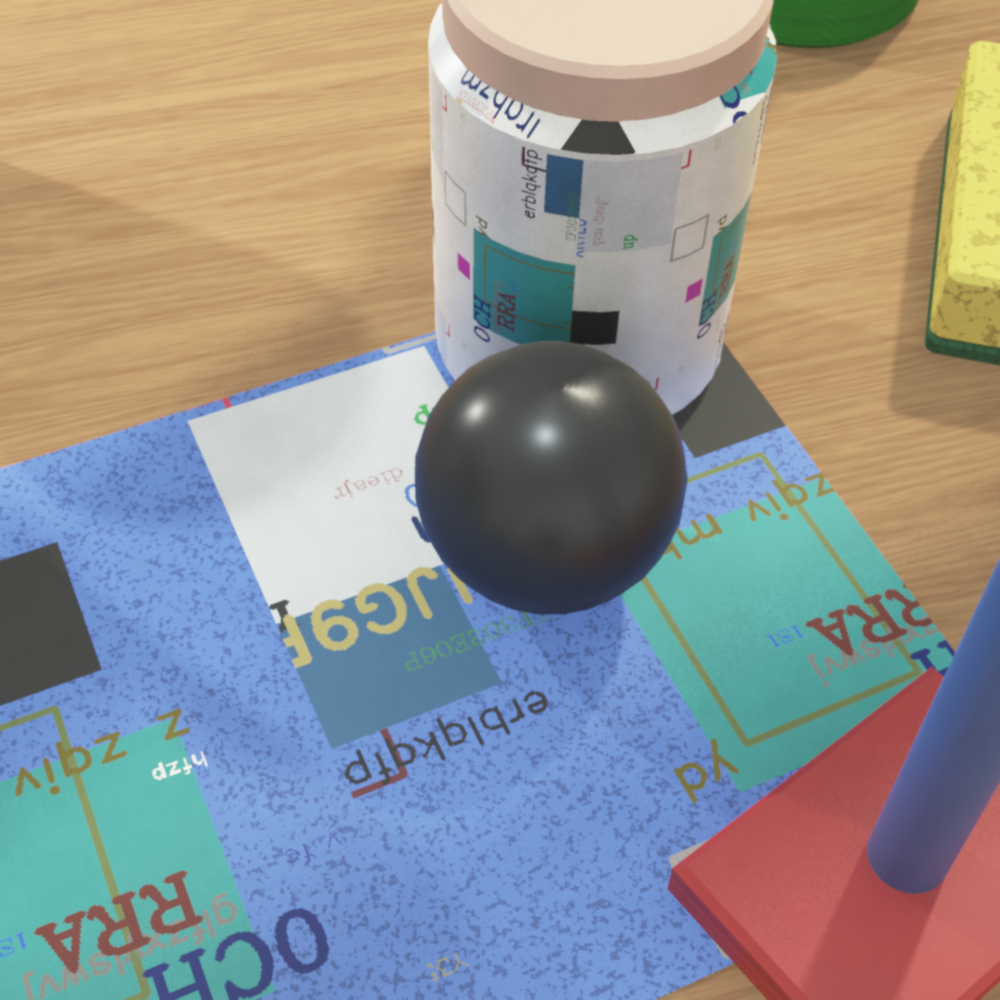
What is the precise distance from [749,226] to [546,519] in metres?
0.18

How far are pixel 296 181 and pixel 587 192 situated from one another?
0.549ft

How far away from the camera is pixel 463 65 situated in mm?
356

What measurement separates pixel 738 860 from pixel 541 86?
6.89 inches

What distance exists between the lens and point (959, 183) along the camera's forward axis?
45.3 cm

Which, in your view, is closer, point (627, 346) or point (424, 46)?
point (627, 346)

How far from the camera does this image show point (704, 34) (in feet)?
1.11

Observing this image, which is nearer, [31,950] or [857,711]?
[31,950]

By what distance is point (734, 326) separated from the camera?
45.7 cm

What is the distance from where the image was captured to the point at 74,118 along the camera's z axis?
0.51 meters

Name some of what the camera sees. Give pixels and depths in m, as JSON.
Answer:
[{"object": "ball", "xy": [550, 477], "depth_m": 0.344}]

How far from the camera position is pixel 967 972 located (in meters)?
0.32

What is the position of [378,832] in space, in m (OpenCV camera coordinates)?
(-0.028, 0.077, 0.355)

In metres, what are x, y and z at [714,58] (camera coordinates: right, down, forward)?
(0.047, -0.097, 0.337)

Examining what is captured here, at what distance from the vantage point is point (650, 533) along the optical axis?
1.170 feet

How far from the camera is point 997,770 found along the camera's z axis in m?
0.29

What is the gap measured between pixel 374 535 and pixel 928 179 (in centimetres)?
22.6

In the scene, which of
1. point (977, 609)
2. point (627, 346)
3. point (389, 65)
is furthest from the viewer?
point (389, 65)
